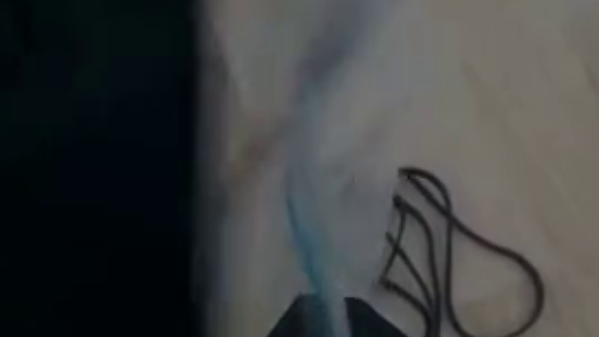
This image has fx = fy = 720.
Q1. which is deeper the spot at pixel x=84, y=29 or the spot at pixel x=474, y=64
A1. the spot at pixel x=474, y=64

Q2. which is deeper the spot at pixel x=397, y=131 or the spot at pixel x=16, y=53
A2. the spot at pixel x=397, y=131

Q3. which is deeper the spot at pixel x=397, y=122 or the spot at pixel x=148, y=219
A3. the spot at pixel x=397, y=122

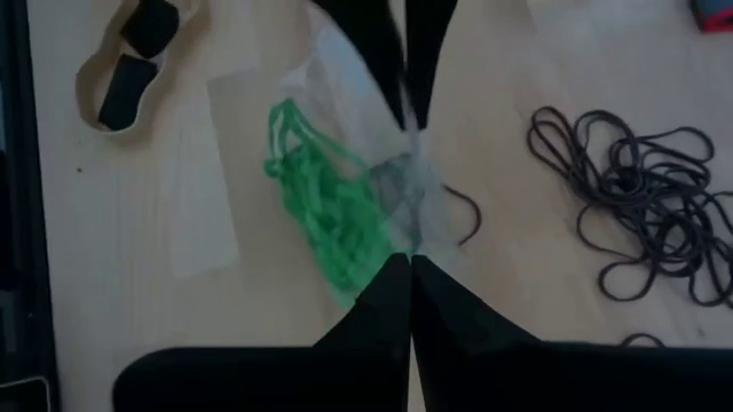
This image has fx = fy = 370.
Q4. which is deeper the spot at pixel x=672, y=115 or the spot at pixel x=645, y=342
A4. the spot at pixel x=672, y=115

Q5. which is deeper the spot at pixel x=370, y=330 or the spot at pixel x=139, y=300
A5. the spot at pixel x=139, y=300

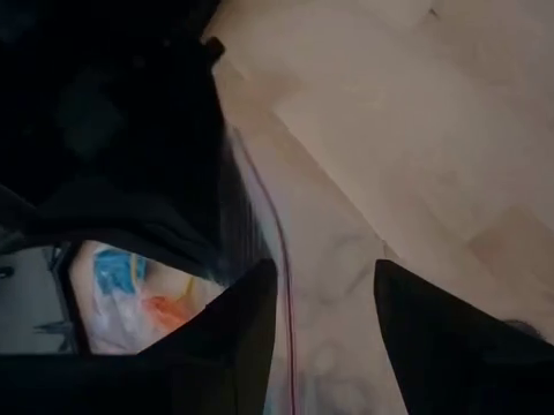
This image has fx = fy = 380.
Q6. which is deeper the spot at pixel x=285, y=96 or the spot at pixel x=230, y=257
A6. the spot at pixel x=285, y=96

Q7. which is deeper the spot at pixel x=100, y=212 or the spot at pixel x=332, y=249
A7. the spot at pixel x=332, y=249

